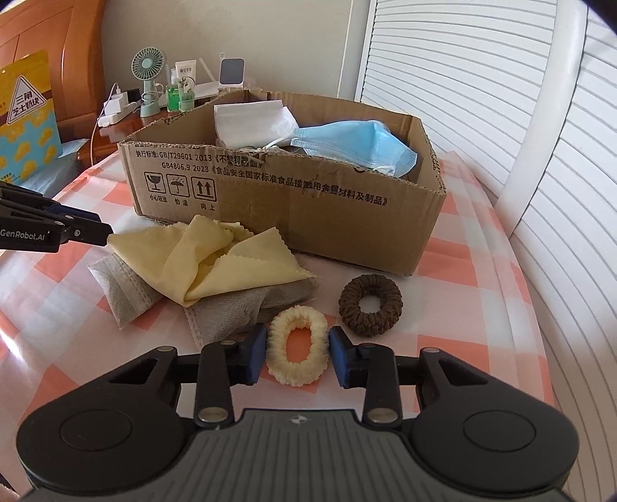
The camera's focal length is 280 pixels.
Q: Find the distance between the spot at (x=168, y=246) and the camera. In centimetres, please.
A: 19.5 centimetres
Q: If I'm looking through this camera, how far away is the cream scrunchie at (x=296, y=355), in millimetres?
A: 158 millimetres
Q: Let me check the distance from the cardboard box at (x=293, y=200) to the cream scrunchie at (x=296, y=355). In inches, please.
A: 3.9 inches
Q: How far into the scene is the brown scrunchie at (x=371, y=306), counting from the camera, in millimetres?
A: 191 millimetres
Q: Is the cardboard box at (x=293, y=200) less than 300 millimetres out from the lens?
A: yes
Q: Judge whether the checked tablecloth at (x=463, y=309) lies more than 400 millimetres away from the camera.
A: no
